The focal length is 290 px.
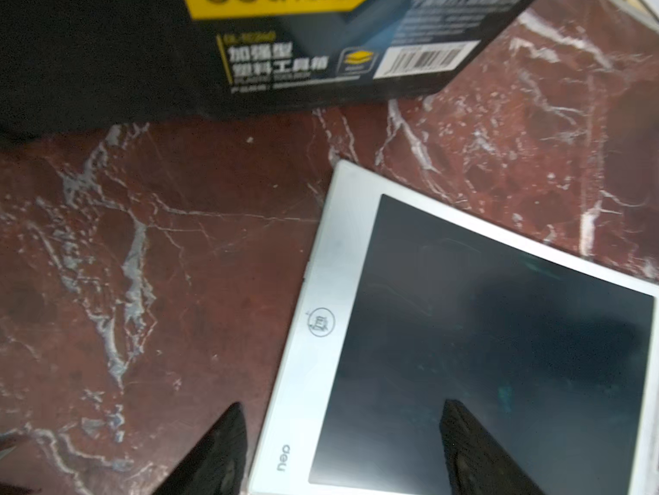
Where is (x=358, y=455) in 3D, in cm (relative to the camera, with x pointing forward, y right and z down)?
(14.8, 1.5, 10.0)

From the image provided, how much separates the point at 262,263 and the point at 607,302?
0.221 m

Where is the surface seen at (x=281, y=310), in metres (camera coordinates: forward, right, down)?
(0.149, -0.024, 0.030)

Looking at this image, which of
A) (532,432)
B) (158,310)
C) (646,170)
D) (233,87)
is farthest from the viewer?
(646,170)

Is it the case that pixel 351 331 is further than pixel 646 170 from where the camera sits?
No

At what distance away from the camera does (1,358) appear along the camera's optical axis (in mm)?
129

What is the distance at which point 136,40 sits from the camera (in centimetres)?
8.6

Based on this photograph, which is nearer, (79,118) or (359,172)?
(79,118)

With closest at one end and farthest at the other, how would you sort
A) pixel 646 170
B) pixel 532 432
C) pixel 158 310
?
pixel 158 310
pixel 532 432
pixel 646 170

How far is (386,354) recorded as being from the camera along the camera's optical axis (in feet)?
0.503

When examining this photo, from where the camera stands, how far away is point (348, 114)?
16.0 cm

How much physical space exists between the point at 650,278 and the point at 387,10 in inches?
9.83

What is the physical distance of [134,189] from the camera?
140 mm

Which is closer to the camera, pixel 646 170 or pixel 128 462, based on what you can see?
pixel 128 462

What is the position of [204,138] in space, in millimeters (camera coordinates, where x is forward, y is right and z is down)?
(146, -61, -50)

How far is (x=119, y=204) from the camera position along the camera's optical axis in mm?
139

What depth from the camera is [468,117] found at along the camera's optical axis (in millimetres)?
173

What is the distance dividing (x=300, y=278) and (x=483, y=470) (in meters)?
0.105

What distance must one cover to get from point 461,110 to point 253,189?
131 mm

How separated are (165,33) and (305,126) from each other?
0.078 metres

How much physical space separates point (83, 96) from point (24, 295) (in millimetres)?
85

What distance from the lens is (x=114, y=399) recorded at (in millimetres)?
135

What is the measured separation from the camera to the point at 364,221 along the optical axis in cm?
15.5
